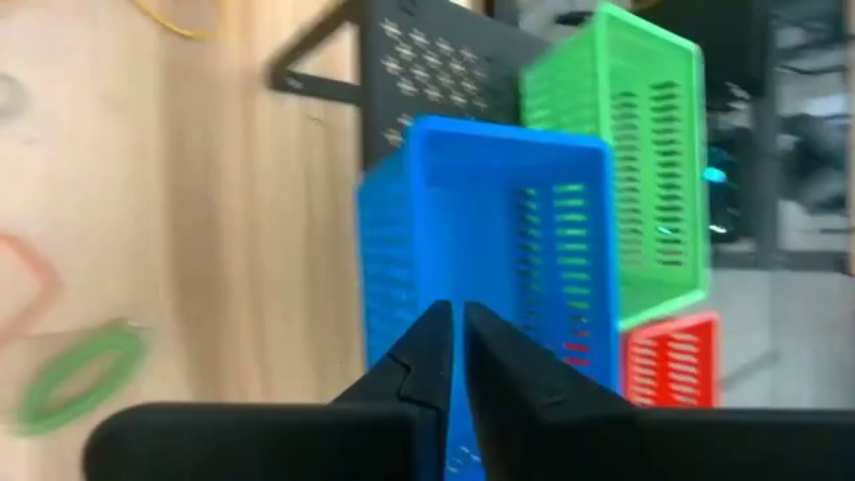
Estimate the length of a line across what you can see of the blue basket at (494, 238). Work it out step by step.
Real size ≈ 11.6 cm
Edge pixels: (364, 302), (616, 289)
Size in pixels = √((616 - 364)² + (302 - 289)²) = 252 px
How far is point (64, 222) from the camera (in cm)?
22.7
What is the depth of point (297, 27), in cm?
30.6
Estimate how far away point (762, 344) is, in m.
2.594
